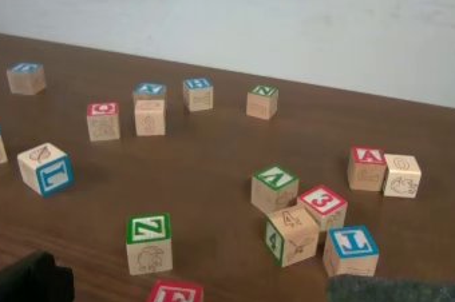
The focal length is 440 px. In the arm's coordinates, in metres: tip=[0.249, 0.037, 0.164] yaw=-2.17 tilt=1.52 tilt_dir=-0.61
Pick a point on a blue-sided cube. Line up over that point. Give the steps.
Blue-sided cube: pixel (349, 247)
Going straight down, the gripper lands: below the picture
Offset right in the picture ≈ 0.061 m
Offset up in the picture ≈ 0.164 m
Picture right, in the arm's axes = (cos(yaw), sin(yaw)) = (cos(-2.17), sin(-2.17)) = (-0.564, -0.826)
Picture up, in the arm's axes = (-sin(yaw), cos(yaw)) = (0.826, -0.564)
Move = offset right × picture right + offset up × picture up = 0.061 × (-0.564, -0.826) + 0.164 × (0.826, -0.564) = (0.101, -0.143) m
Target = tip + move = (0.249, 0.037) + (0.101, -0.143) = (0.350, -0.106) m
Length of the move = √(0.101² + (-0.143)²) = 0.175 m
Lined up before the move (within 0.02 m)? 0.175 ≥ 0.02, so no
